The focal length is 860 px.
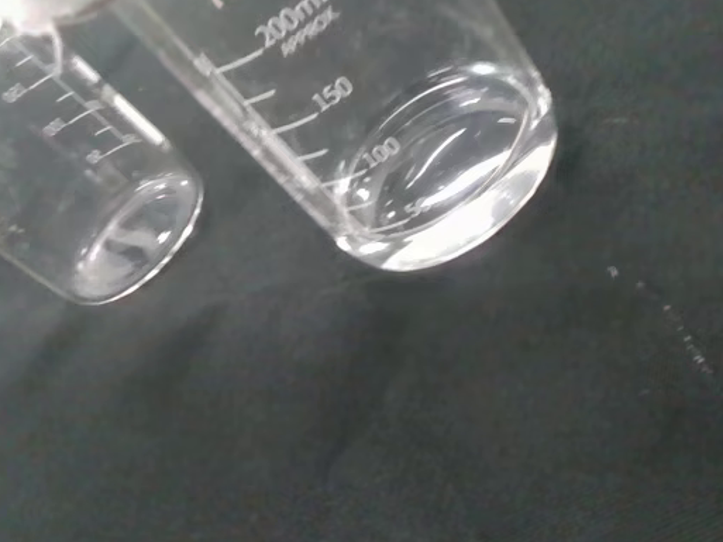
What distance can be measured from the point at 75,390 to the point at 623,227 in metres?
0.17

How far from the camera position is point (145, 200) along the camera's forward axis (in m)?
0.28

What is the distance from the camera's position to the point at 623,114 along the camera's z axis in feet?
0.65

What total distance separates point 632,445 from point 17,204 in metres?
0.19

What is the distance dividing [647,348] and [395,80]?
7.1 centimetres

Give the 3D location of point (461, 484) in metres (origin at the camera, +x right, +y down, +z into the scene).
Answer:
(0.019, 0.040, 0.161)

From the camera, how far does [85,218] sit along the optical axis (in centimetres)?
27.4

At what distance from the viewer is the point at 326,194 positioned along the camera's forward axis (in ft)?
0.63

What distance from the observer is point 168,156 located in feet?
0.95

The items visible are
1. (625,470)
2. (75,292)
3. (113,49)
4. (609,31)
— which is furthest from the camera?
(113,49)

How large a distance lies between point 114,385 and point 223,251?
5.0 cm

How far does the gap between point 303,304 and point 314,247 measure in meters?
0.02

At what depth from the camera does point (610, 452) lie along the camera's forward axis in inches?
5.81

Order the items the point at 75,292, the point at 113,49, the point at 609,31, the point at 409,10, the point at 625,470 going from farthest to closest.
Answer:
1. the point at 113,49
2. the point at 75,292
3. the point at 609,31
4. the point at 409,10
5. the point at 625,470

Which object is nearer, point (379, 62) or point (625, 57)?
point (379, 62)

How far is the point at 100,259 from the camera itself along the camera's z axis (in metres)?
0.28

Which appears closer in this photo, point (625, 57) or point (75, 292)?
point (625, 57)

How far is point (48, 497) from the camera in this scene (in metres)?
0.23

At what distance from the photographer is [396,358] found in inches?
7.51

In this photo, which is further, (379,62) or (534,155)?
(534,155)

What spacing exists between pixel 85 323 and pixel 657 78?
0.19 m

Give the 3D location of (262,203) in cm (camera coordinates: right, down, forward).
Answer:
(-3.1, -2.1, 26.7)

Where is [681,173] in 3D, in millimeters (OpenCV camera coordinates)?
(66, -20, 178)
